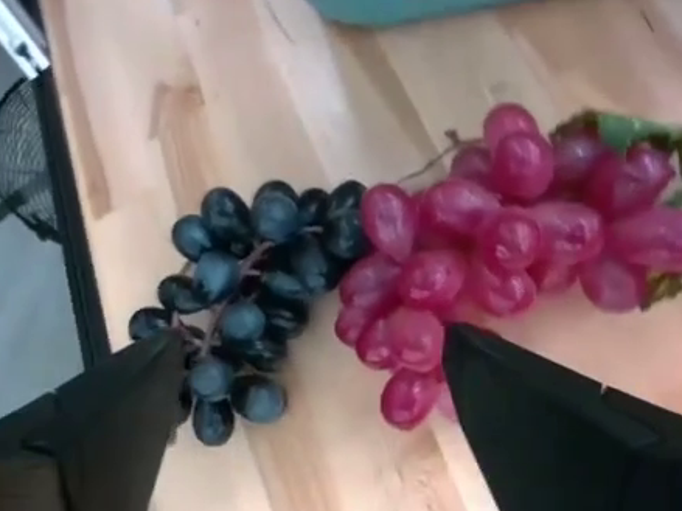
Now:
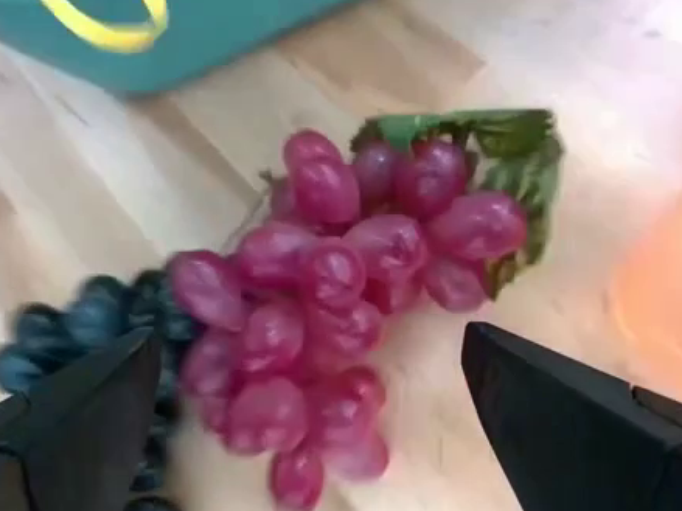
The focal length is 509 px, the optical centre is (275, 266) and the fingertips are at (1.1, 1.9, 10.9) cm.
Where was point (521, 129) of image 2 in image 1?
out of view
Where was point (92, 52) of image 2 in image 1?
out of view
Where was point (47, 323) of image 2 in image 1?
[231, 208]
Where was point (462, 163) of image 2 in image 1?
[665, 177]
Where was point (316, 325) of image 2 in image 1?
[475, 279]
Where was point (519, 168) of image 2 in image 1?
out of view
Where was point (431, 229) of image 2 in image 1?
[613, 228]
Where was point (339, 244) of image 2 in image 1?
[528, 217]
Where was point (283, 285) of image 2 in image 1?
[458, 236]
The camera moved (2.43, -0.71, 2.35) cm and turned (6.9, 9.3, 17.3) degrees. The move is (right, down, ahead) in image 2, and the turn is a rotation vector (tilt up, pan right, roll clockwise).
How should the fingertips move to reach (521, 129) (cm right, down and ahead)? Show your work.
In image 1: out of view, so can't triangulate
Estimated depth ≈ 13.0 cm
Right of the camera = (x - centre x) · depth / focal length = (521 - 275) · 13.0 / 509 = 6.3 cm
Down from the camera = (y - centre y) · depth / focal length = (129 - 266) · 13.0 / 509 = -3.5 cm
Offset = (right, down, depth) - fingertips = (6.3, -3.5, 13.0) - (1.1, 1.9, 10.9) = (5.2, -5.4, 2.1) cm
Between the fingers? no
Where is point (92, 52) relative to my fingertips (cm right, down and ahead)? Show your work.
In image 1: out of view, so can't triangulate
Estimated depth ≈ 17.3 cm
Right of the camera = (x - centre x) · depth / focal length = (92 - 275) · 17.3 / 509 = -6.2 cm
Down from the camera = (y - centre y) · depth / focal length = (52 - 266) · 17.3 / 509 = -7.3 cm
Offset = (right, down, depth) - fingertips = (-6.2, -7.3, 17.3) - (1.1, 1.9, 10.9) = (-7.3, -9.2, 6.4) cm
Between the fingers? no
